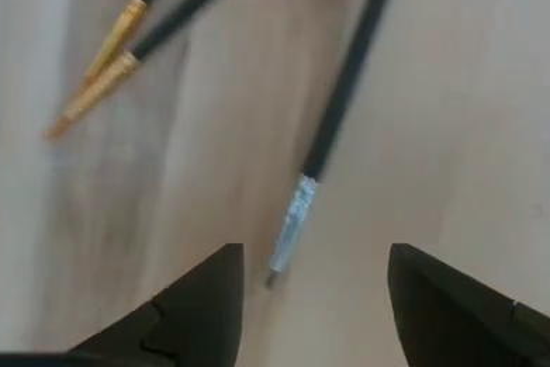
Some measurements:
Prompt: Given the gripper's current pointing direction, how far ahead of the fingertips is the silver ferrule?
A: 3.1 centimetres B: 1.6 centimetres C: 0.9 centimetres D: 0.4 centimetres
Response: A

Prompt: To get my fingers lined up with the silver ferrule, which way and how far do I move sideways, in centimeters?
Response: 0.7 centimetres to the left.

